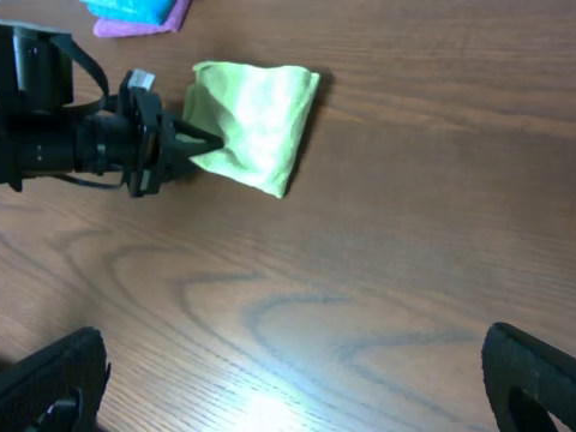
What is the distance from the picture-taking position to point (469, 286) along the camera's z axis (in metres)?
0.318

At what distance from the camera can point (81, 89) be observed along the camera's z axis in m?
0.598

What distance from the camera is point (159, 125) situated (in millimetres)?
382

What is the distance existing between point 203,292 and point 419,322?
21.6cm

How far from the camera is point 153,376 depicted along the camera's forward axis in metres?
0.402

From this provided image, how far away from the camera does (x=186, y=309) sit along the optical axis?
410 mm

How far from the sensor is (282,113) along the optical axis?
0.400m

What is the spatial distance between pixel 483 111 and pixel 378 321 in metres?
0.214

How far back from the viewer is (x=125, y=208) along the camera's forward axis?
48.7cm

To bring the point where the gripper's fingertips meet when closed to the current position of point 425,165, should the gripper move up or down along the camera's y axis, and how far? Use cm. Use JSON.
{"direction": "up", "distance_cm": 8.2}

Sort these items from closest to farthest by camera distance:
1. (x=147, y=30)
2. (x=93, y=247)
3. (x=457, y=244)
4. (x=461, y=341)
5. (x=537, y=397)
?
(x=537, y=397) < (x=461, y=341) < (x=457, y=244) < (x=93, y=247) < (x=147, y=30)

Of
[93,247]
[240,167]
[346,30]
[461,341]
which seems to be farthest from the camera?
[93,247]

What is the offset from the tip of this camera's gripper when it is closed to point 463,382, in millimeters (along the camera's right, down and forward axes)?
(136, 93, 204)

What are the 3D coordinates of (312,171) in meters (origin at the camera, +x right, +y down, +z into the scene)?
(0.026, -0.047, 0.405)

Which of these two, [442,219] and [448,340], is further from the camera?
[442,219]

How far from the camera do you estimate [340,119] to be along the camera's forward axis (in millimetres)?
411

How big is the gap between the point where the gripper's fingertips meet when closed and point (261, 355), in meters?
0.288

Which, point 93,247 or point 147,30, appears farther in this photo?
point 147,30

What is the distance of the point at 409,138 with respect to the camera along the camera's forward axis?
14.80 inches

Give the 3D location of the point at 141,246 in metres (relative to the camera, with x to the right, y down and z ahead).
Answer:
(-0.173, 0.036, 0.459)

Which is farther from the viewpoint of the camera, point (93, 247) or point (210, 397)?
point (93, 247)

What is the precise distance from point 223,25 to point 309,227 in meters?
0.320

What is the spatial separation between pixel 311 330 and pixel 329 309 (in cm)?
2.6

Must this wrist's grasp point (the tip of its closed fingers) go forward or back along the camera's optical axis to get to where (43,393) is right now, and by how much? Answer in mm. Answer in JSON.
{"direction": "back", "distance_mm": 19}

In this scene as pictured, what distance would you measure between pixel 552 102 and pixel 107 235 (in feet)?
1.626

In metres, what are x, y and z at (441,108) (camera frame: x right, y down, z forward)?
(0.147, -0.103, 0.373)

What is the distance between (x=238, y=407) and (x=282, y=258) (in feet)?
0.470
